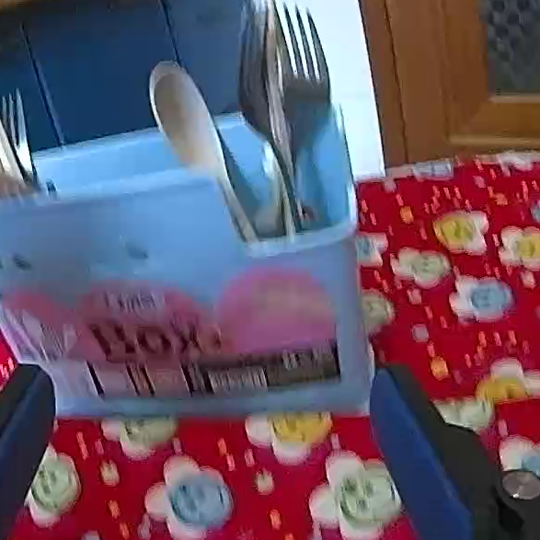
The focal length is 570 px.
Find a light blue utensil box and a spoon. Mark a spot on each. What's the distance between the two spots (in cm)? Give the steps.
Light blue utensil box: at (123, 279), depth ≈ 23.3 cm
Spoon: at (179, 109), depth ≈ 25.6 cm
Gap across the image ≈ 7.9 cm
Depth gap = 25.6 - 23.3 = 2.3 cm
Total distance = √(gap across the image² + depth gap²) = √(7.9² + 2.3²) = 8.2 cm
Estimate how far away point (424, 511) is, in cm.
8.3
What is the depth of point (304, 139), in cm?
24.9
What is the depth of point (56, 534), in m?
0.225
